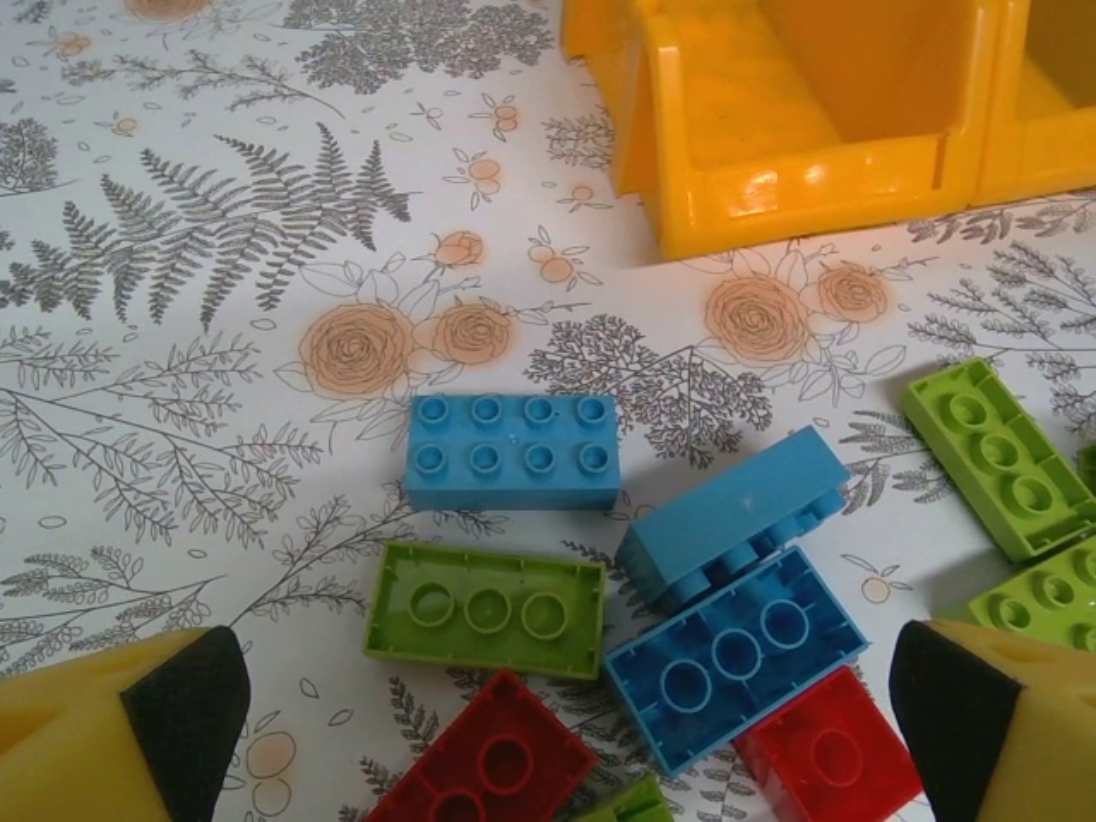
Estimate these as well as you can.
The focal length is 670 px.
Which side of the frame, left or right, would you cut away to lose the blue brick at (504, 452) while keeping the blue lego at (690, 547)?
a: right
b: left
b: left
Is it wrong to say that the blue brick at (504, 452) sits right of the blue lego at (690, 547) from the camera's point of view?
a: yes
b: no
a: yes
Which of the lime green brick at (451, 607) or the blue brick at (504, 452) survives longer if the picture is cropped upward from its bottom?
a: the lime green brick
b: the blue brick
b: the blue brick
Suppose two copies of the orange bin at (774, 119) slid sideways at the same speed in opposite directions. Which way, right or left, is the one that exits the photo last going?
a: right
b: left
b: left
